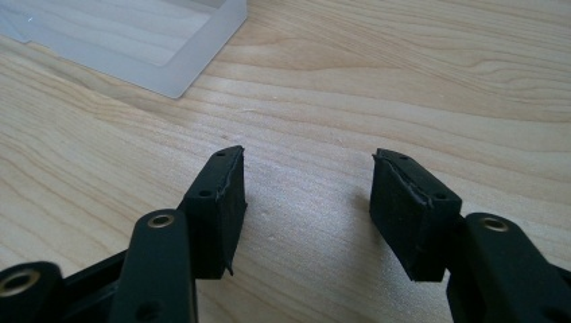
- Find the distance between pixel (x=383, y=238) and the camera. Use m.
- 0.104 meters
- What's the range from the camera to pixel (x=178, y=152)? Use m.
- 0.120 meters
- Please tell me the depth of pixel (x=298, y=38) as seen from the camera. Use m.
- 0.156 meters
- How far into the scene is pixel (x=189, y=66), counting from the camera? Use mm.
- 135 millimeters
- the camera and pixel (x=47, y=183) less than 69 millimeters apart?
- no
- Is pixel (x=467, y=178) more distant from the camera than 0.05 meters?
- yes
